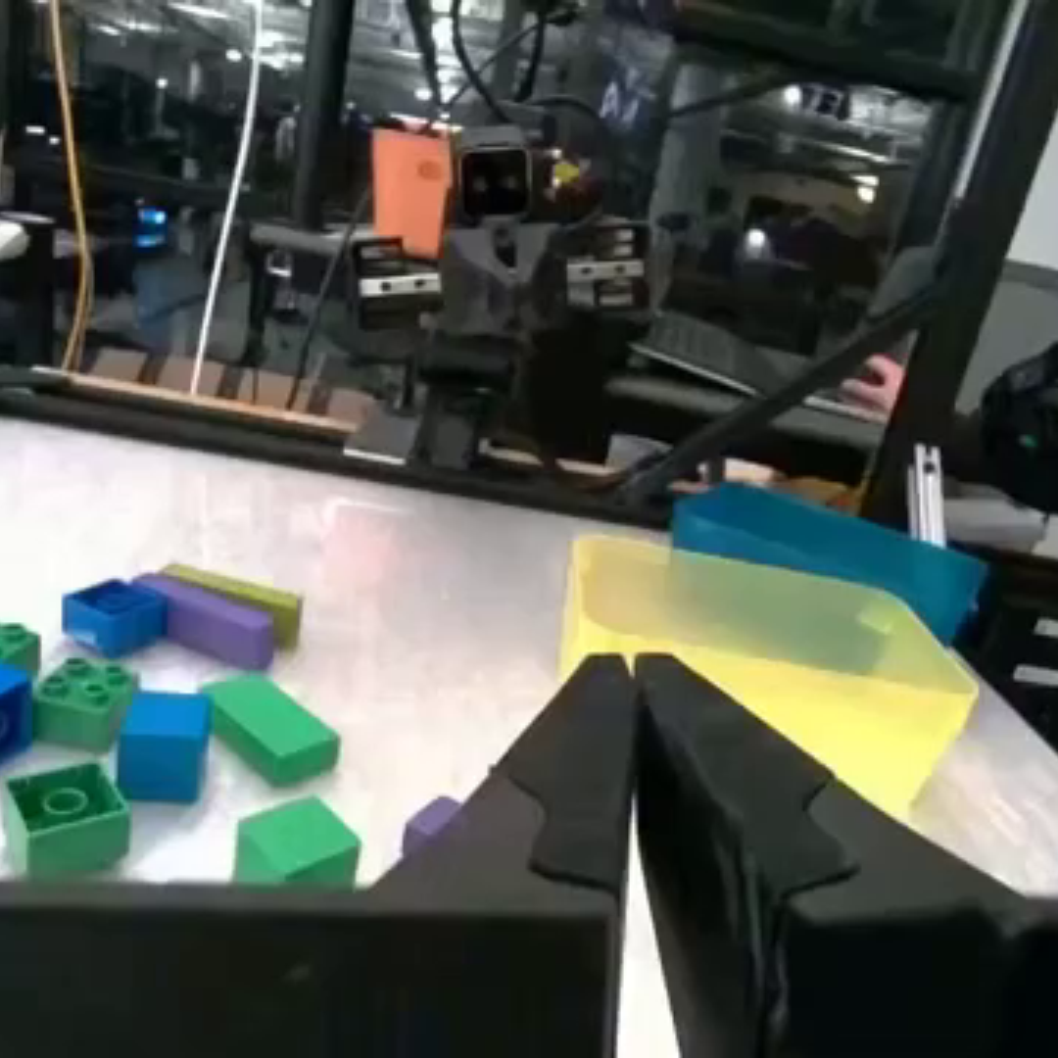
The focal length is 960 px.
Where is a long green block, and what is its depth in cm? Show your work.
Location: (283, 739)
Opposite edges: (244, 758), (290, 700)
Size in pixels = √((290 − 244)² + (758 − 700)²) = 74 px
Physical size ≈ 3.0 cm
Depth = focal length × physical size / size in pixels = 960 × 3.0 / 74 = 38.9 cm
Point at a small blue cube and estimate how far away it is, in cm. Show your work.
Location: (166, 724)
Opposite edges: (160, 801), (166, 695)
Size in pixels = √((166 − 160)² + (801 − 695)²) = 106 px
Physical size ≈ 3.9 cm
Depth = focal length × physical size / size in pixels = 960 × 3.9 / 106 = 35.3 cm
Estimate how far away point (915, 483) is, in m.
0.779
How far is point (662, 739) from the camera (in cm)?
8.4
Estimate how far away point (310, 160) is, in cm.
117.1
